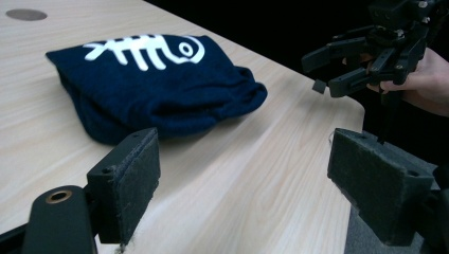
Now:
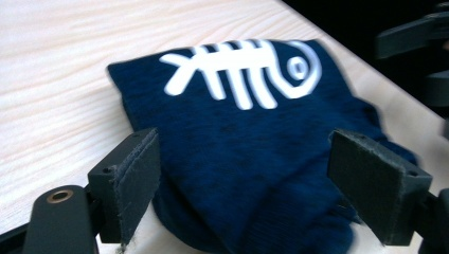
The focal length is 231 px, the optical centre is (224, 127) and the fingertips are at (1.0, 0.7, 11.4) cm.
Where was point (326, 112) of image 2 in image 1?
[209, 72]
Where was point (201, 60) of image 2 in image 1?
[111, 45]
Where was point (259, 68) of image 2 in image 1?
[154, 48]
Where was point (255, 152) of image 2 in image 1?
[149, 89]
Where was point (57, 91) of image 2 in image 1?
[11, 81]
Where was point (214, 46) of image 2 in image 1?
[120, 38]
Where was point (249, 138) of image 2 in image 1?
[145, 83]
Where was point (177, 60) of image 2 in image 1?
[94, 45]
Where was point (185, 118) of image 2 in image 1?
[99, 72]
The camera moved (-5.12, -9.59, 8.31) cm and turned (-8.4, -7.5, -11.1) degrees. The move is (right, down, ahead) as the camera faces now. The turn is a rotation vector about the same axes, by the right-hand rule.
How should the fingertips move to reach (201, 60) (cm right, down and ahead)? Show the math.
Match in image 1: (111, 45)
Lens distortion: small
Corrected for the turn = (111, 45) rotated by (8.4, 7.5, 11.1) degrees = (161, -8)
Disparity in y = -8 - 60 = -68 px
Pixels from centre = -8 - 127 = -135 px
Depth = (focal length · move down - pixels from centre · move ahead) / disparity = (231 · (-9.59) - (-135) · 8.31) / (-68) = (-2215.29 - (-1121.85)) / (-68) = -1093.44 / (-68) = 16.1 cm
Right of the camera = (x - centre x) · depth / focal length = (201 - 224) · 16.1 / 231 = -1.6 cm
Down from the camera = (y - centre y) · depth / focal length = (60 - 127) · 16.1 / 231 = -4.7 cm
Offset = (right, down, depth) - fingertips = (-1.6, -4.7, 16.1) - (1.0, 0.7, 11.4) = (-2.6, -5.4, 4.7) cm
Between the fingers? no
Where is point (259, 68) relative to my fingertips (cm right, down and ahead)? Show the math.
Match in image 1: (154, 48)
Lens distortion: small
Corrected for the turn = (154, 48) rotated by (8.4, 7.5, 11.1) degrees = (203, 1)
Disparity in y = 1 - 68 = -67 px
Pixels from centre = 1 - 127 = -126 px
Depth = (focal length · move down - pixels from centre · move ahead) / disparity = (231 · (-9.59) - (-126) · 8.31) / (-67) = (-2215.29 - (-1047.06)) / (-67) = -1168.23 / (-67) = 17.4 cm
Right of the camera = (x - centre x) · depth / focal length = (259 - 224) · 17.4 / 231 = 2.6 cm
Down from the camera = (y - centre y) · depth / focal length = (68 - 127) · 17.4 / 231 = -4.4 cm
Offset = (right, down, depth) - fingertips = (2.6, -4.4, 17.4) - (1.0, 0.7, 11.4) = (1.6, -5.1, 6.0) cm
Between the fingers? no
